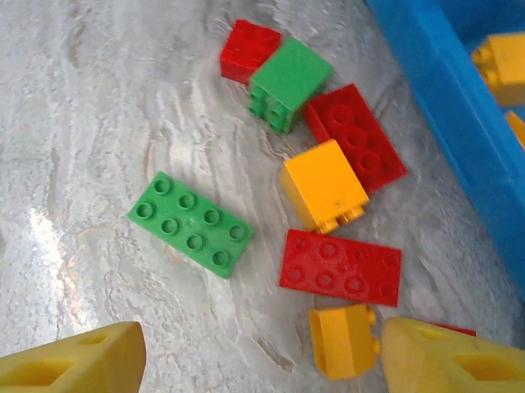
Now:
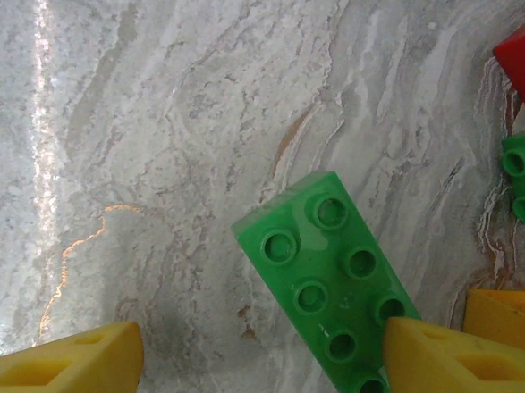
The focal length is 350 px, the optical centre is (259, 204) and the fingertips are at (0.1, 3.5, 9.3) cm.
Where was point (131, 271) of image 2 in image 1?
[103, 257]
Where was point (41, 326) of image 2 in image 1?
[72, 306]
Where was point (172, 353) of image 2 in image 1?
[141, 288]
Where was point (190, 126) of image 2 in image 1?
[100, 181]
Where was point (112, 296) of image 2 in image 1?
[99, 274]
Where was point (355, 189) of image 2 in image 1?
[190, 166]
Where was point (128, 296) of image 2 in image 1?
[106, 271]
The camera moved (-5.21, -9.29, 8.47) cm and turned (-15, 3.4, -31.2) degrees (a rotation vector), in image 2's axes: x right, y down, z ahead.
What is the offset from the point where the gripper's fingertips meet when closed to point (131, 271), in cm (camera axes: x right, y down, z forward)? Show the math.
Same point in image 1: (103, 257)
Lens distortion: small
Without the rotation = (103, 257) rotated by (15, -3.4, 31.2) degrees = (94, 70)
Shift in y = 70 - 271 = -201 px
Pixels from centre = 70 - 204 = -134 px
Depth = (focal length · move down - pixels from centre · move ahead) / shift = (350 · (-9.29) - (-134) · 8.47) / (-201) = (-3251.5 - (-1134.98)) / (-201) = -2116.52 / (-201) = 10.5 cm
Right of the camera = (x - centre x) · depth / focal length = (131 - 259) · 10.5 / 350 = -3.8 cm
Down from the camera = (y - centre y) · depth / focal length = (271 - 204) · 10.5 / 350 = 2.0 cm
From the fingertips = (right, down, depth) - fingertips = (-3.8, 2.0, 10.5) - (0.1, 3.5, 9.3) = (-3.9, -1.5, 1.2) cm
Would closing now pinch that exact spot? no
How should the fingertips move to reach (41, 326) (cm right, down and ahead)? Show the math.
Same point in image 1: (72, 306)
Lens distortion: small
Without the rotation = (72, 306) rotated by (15, -3.4, 31.2) degrees = (43, 98)
Shift in y = 98 - 326 = -228 px
Pixels from centre = 98 - 204 = -106 px
Depth = (focal length · move down - pixels from centre · move ahead) / shift = (350 · (-9.29) - (-106) · 8.47) / (-228) = (-3251.5 - (-897.82)) / (-228) = -2353.68 / (-228) = 10.3 cm
Right of the camera = (x - centre x) · depth / focal length = (41 - 259) · 10.3 / 350 = -6.4 cm
Down from the camera = (y - centre y) · depth / focal length = (326 - 204) · 10.3 / 350 = 3.6 cm
From the fingertips = (right, down, depth) - fingertips = (-6.4, 3.6, 10.3) - (0.1, 3.5, 9.3) = (-6.5, 0.1, 1.0) cm
Would closing now pinch that exact spot? no
